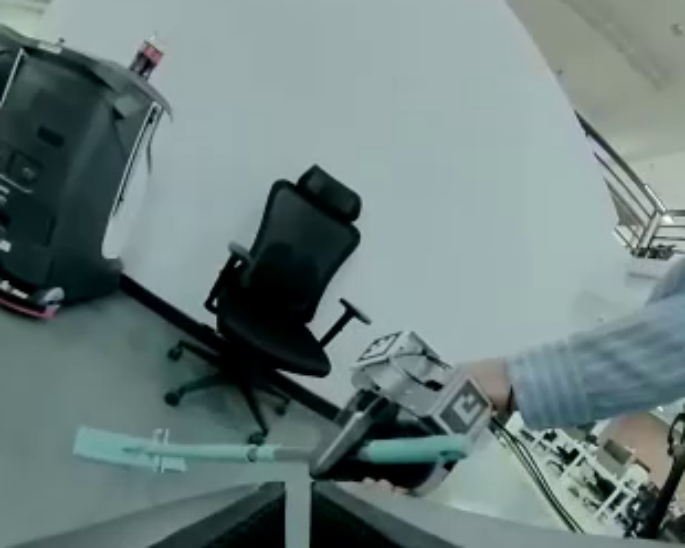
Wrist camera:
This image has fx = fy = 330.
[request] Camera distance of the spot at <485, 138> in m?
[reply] 1.80
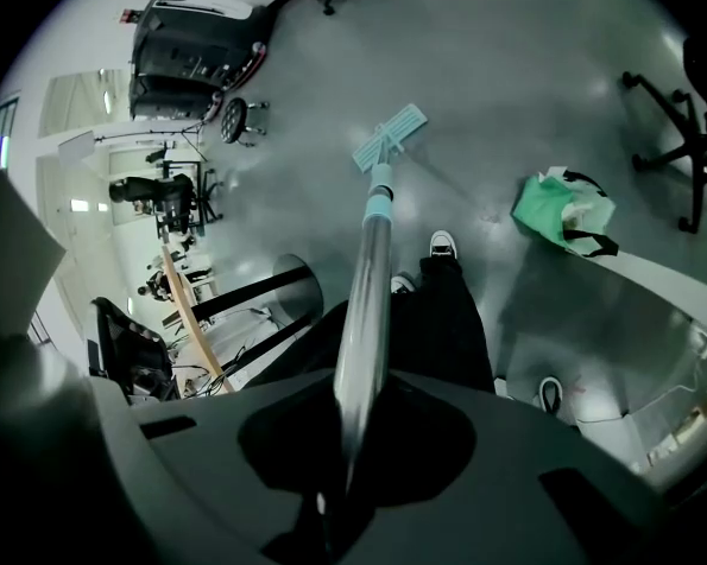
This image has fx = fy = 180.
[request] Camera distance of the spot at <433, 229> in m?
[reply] 0.69
